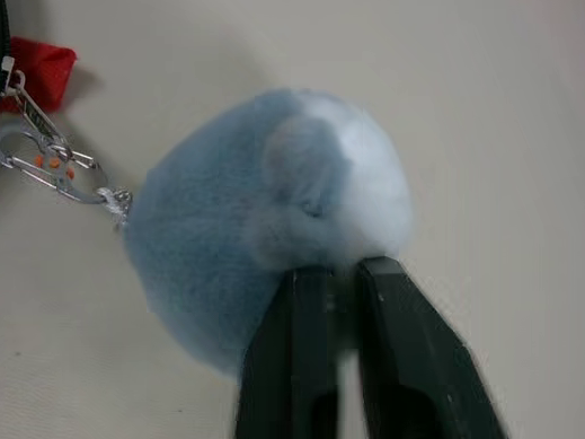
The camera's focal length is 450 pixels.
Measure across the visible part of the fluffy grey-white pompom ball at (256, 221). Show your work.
Real size ≈ 6.7 cm
Opposite edges: (149, 303), (380, 128)
Apparent size = sqrt((380 - 149)^2 + (303 - 128)^2) = 290 px
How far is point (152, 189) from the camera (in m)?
0.103
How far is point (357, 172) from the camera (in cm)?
9.2
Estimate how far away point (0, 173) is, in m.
0.131
